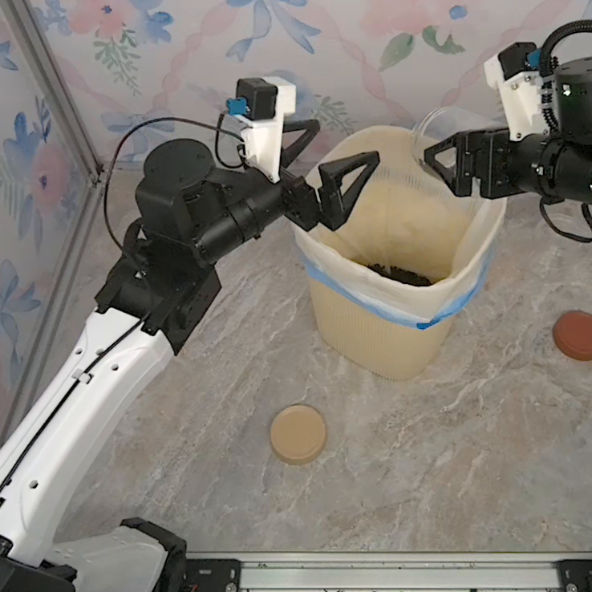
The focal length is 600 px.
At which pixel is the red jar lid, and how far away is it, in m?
(582, 336), 0.978 m
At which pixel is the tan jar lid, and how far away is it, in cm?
(299, 435), 87.3 cm
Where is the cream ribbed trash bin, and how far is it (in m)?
(386, 348), 0.970 m
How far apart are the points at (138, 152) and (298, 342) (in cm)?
56.1
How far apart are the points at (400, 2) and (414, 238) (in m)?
0.391
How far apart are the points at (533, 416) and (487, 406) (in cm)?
6.8
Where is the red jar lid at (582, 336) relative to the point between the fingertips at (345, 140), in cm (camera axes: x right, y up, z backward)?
38.8, -26.9, -34.1
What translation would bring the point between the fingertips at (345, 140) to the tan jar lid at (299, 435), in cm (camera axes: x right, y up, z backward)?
-6.6, -39.4, -23.7
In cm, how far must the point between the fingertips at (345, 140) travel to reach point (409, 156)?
10.2
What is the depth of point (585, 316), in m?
1.008
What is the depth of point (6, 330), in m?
0.966
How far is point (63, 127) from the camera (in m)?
1.148
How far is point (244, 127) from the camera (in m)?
0.537
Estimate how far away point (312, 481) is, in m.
0.846
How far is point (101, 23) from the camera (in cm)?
102.1
